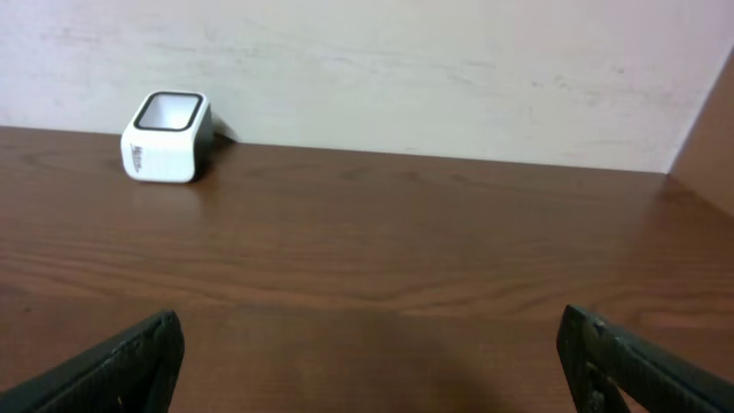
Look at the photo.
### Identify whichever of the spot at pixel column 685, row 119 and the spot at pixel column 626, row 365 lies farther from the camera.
the spot at pixel column 685, row 119

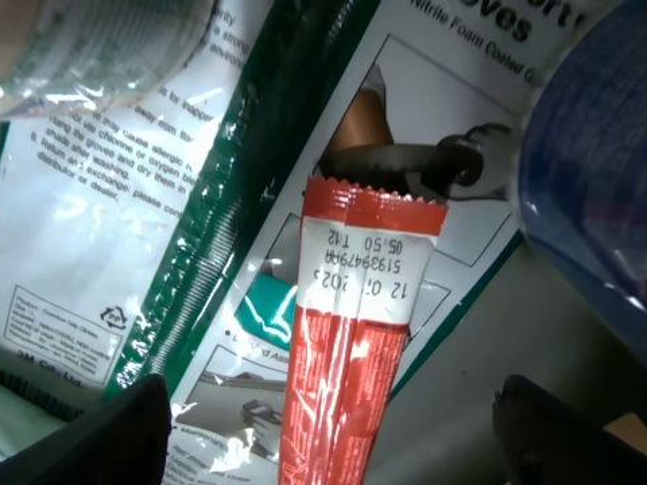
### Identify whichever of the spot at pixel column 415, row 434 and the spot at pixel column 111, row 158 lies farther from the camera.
the spot at pixel column 415, row 434

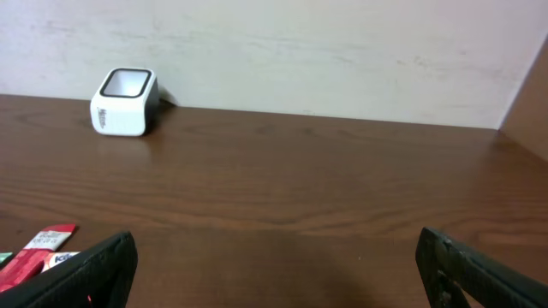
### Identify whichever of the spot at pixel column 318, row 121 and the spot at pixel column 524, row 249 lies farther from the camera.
the spot at pixel column 318, row 121

